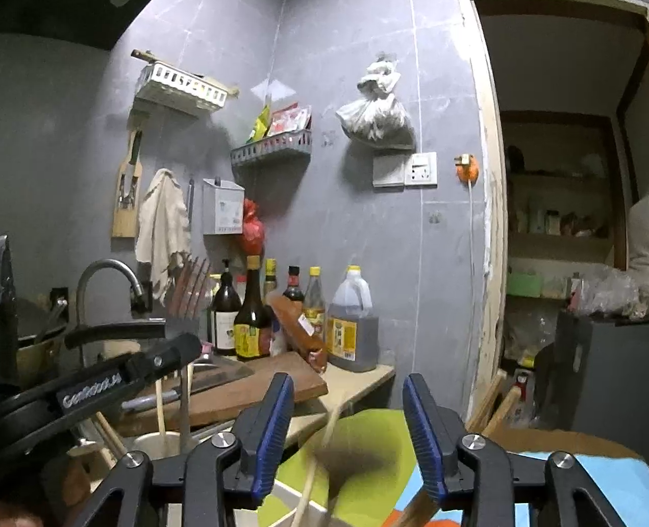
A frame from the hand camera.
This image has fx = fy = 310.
As far as I can tell, the surface at 531,182 is 5 feet from the camera.
In this photo, of the surface at 216,247 and the surface at 136,236, the more distant one is the surface at 216,247.
Measured from the camera, the farther of the surface at 541,272 and the surface at 492,56 is the surface at 541,272.
Relative to the surface at 118,77, the surface at 528,306 is further back by 3 feet.
